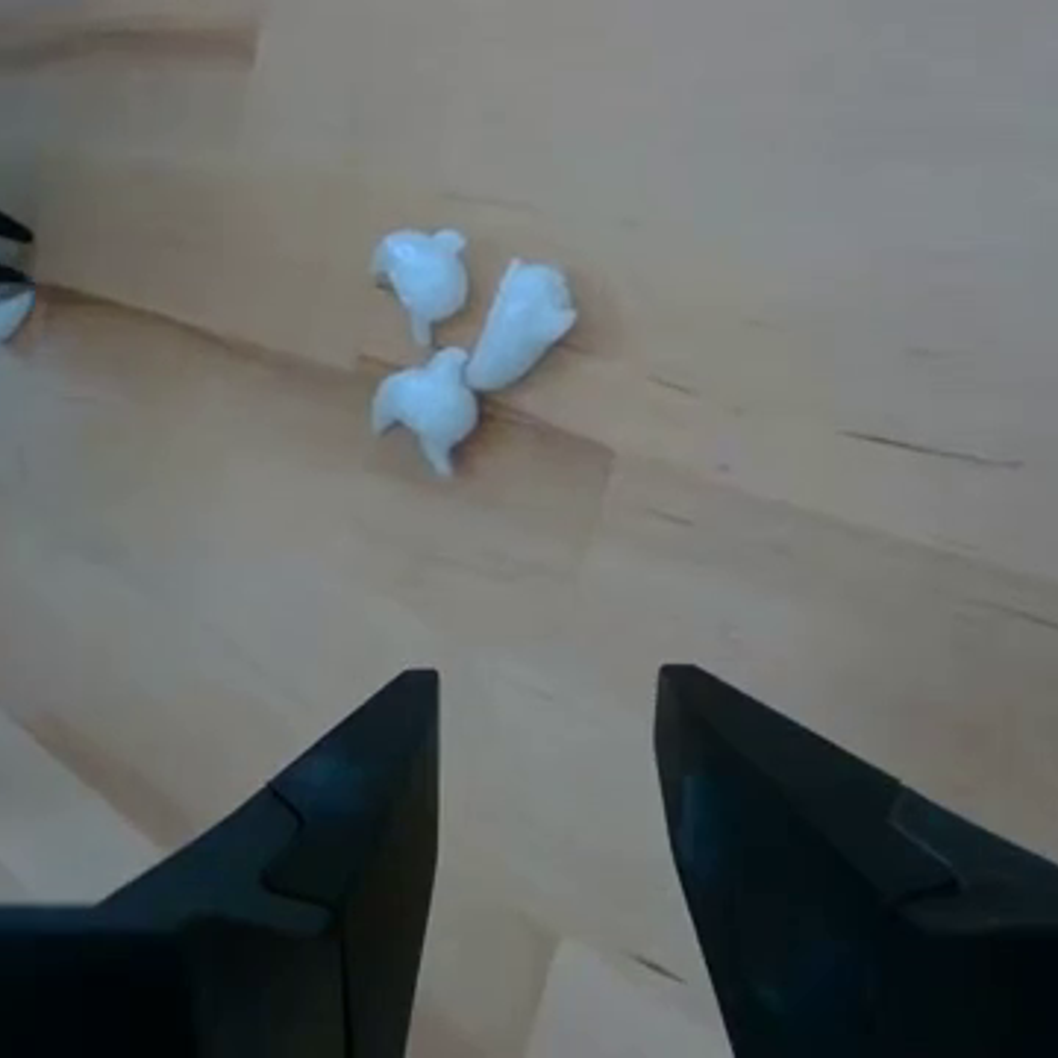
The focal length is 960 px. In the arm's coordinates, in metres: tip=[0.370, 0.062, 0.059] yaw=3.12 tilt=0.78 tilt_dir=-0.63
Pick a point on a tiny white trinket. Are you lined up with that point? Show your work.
Tiny white trinket: pixel (415, 260)
Where the gripper would land, going straight down: (777, 663)
Offset right in the picture ≈ -0.072 m
Offset up in the picture ≈ 0.080 m
Picture right, in the arm's axes = (cos(yaw), sin(yaw)) = (cos(3.12), sin(3.12)) = (-1.000, 0.022)
Picture up, in the arm's axes = (-sin(yaw), cos(yaw)) = (-0.022, -1.000)
Move = offset right × picture right + offset up × picture up = -0.072 × (-1.000, 0.022) + 0.080 × (-0.022, -1.000) = (0.070, -0.082) m
Goal = tip + move = (0.370, 0.062) + (0.070, -0.082) = (0.440, -0.020) m
Distance to move = √(0.070² + (-0.082)²) = 0.108 m
Lined up (within 0.02 m)? 0.108 ≥ 0.02, so no
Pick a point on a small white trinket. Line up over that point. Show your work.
Small white trinket: pixel (421, 398)
Where the gripper would land, going straight down: (777, 663)
Offset right in the picture ≈ -0.070 m
Offset up in the picture ≈ 0.051 m
Picture right, in the arm's axes = (cos(yaw), sin(yaw)) = (cos(3.12), sin(3.12)) = (-1.000, 0.022)
Picture up, in the arm's axes = (-sin(yaw), cos(yaw)) = (-0.022, -1.000)
Move = offset right × picture right + offset up × picture up = -0.070 × (-1.000, 0.022) + 0.051 × (-0.022, -1.000) = (0.069, -0.053) m
Goal = tip + move = (0.370, 0.062) + (0.069, -0.053) = (0.439, 0.009) m
Distance to move = √(0.069² + (-0.053)²) = 0.087 m
Lined up before the move (within 0.02 m)? 0.087 ≥ 0.02, so no
